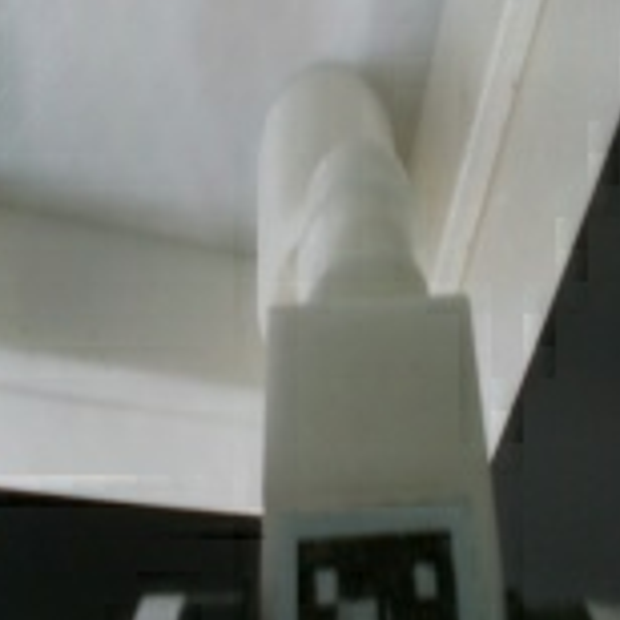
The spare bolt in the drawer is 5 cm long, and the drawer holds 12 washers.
If I'm looking through this camera, how far away is the leg at column 376, row 388?
=> I'd estimate 8.0 centimeters.
What is the depth value of the spot at pixel column 263, row 215?
=> Roughly 14.2 centimeters from the viewpoint.
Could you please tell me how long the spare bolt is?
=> The spare bolt is 5 cm long.
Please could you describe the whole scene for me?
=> A white block with a black-and-white tag on it points up from the bottom of the view, and its far end is narrower and rounded. Beyond it is a rounded white post in the corner of a pale panel with raised edges. The surroundings beyond the panel are dark, and the image is blurry.
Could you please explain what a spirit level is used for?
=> A spirit level is used to check whether a surface is horizontal or vertical.
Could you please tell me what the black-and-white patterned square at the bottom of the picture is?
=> A printed fiducial marker
What's the distance from my viewpoint to the slab at column 82, row 106?
=> Maybe 14.3 centimeters.
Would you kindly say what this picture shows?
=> A blurry close-up shows a white block with a narrower rounded end, in front of a rounded white post in the corner of a white panel with raised edges.
